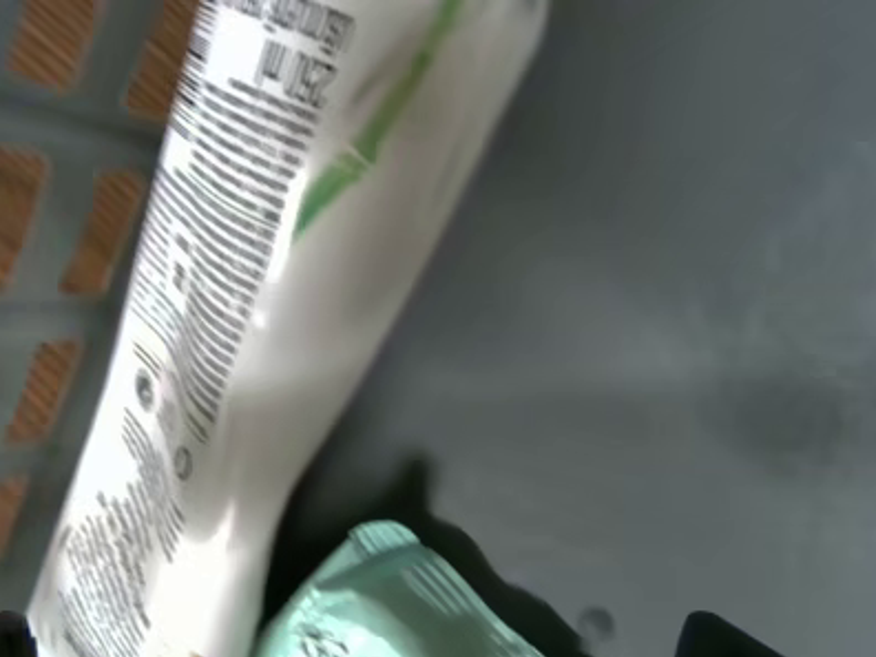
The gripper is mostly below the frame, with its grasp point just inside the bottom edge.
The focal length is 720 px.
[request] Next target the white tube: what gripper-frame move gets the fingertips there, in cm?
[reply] 0.1 cm right, 6.7 cm up, 2.9 cm forward.
